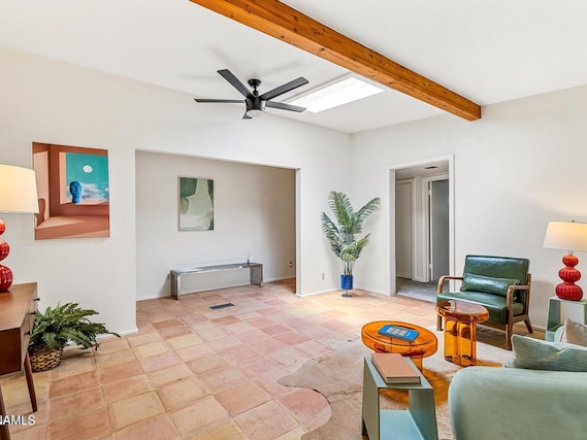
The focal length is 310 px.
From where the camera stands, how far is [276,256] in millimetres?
6760

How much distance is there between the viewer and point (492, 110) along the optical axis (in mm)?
4361

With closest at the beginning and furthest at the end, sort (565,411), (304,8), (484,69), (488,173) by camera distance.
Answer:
(565,411), (304,8), (484,69), (488,173)

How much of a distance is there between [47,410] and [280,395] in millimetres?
1666

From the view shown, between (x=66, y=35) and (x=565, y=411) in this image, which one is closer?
(x=565, y=411)

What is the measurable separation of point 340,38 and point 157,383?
3.30 m

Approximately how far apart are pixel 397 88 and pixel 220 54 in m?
1.89

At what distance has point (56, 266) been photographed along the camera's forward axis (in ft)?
10.3

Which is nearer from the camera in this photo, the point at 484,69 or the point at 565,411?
the point at 565,411

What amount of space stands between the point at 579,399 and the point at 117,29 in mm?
3755

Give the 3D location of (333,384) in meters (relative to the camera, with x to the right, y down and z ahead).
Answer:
(0.32, 1.34, 2.51)

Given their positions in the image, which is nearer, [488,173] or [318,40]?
[318,40]

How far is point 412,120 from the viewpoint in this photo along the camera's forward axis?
5181 millimetres

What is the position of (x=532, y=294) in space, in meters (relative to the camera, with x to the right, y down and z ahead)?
(3.05, 0.95, 4.04)

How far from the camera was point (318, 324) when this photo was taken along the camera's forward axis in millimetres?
3967

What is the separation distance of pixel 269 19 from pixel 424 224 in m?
5.78

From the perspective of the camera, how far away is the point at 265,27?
220 centimetres

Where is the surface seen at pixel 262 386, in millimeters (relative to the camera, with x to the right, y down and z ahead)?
(-255, 1361, 2492)

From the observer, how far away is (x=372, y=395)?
1.72 m

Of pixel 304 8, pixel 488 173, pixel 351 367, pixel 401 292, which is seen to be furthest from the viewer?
pixel 401 292

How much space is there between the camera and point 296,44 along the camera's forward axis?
2.43 metres

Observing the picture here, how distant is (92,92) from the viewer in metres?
3.31

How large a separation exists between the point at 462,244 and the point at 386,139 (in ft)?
7.21
